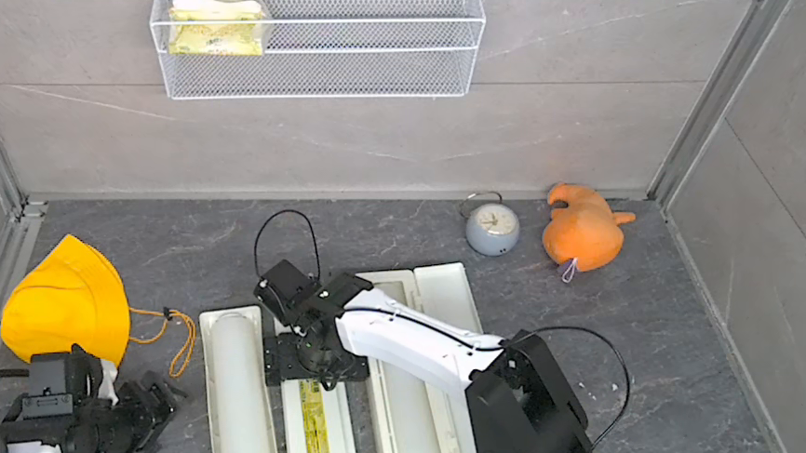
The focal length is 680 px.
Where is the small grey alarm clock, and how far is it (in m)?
(491, 227), 1.132 m
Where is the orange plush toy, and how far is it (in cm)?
(585, 232), 107.7 cm
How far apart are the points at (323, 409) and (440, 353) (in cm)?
33.4
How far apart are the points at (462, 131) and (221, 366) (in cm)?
57.5
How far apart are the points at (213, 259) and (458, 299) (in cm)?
41.3
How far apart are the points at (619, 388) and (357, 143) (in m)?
0.568
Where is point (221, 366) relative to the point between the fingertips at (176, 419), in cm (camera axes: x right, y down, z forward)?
5.1, -5.7, 7.1
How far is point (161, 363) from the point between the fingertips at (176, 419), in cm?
15.7
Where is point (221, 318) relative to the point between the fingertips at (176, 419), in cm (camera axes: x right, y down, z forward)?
4.3, -12.0, 12.1
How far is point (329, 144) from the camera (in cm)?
118.7
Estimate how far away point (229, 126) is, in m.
1.154
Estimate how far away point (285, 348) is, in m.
0.910
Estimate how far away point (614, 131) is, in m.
1.158
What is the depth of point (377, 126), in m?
1.157
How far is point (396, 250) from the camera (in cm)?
115.7
